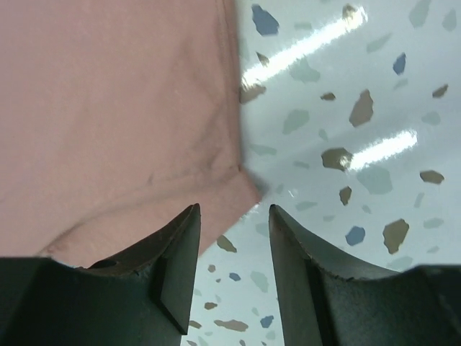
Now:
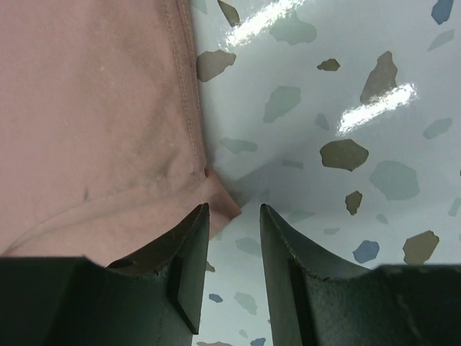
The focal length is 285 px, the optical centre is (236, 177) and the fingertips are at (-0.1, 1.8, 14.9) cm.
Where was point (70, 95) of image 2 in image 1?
[148, 108]
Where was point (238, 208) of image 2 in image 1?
[260, 197]
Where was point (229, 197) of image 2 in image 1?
[254, 188]
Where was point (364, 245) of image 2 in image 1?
[354, 230]
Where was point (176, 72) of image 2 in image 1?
[226, 96]
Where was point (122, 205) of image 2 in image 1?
[174, 190]
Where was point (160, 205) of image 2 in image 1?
[200, 193]
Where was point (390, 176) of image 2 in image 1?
[371, 175]
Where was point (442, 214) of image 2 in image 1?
[409, 206]
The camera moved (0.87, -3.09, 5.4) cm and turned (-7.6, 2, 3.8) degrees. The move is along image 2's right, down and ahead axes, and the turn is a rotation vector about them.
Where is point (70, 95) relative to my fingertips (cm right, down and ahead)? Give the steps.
Match in image 1: (148, 108)
Lens distortion: small
With the camera's turn undone = (148, 108) rotated by (7.6, -2, -3.8) degrees = (127, 72)
Parallax in x = 127 - 70 = 57 px
Pixels from centre = 127 - 236 = -109 px
Depth = (focal length × move right - pixels from centre × move ahead) / parallax = (285 × 0.87 - (-109) × 5.4) / 57 = (247.95 - (-588.6)) / 57 = 836.55 / 57 = 14.7 cm
Right of the camera ≈ -8.7 cm
Down from the camera ≈ -4.3 cm
Offset = (right, down, depth) - fingertips = (-8.7, -4.3, 14.7) - (-0.1, 1.8, 14.9) = (-8.6, -6.1, -0.2) cm
Between the fingers? no
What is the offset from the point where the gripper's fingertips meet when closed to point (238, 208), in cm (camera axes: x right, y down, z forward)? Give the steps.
Match in image 1: (260, 197)
Lens distortion: small
With the camera's turn undone = (260, 197) rotated by (7.6, -2, -3.8) degrees = (250, 158)
Parallax in y = 158 - 208 = -50 px
Pixels from centre = 158 - 177 = -19 px
Depth = (focal length × move down - pixels from centre × move ahead) / parallax = (285 × (-3.09) - (-19) × 5.4) / (-50) = (-880.65 - (-102.6)) / (-50) = -778.05 / (-50) = 15.6 cm
Right of the camera = (x - centre x) × depth / focal length = (238 - 236) × 15.6 / 285 = 0.1 cm
Down from the camera = (y - centre y) × depth / focal length = (208 - 177) × 15.6 / 285 = 1.7 cm
Offset = (right, down, depth) - fingertips = (0.1, 1.7, 15.6) - (-0.1, 1.8, 14.9) = (0.2, -0.1, 0.7) cm
Between the fingers? yes
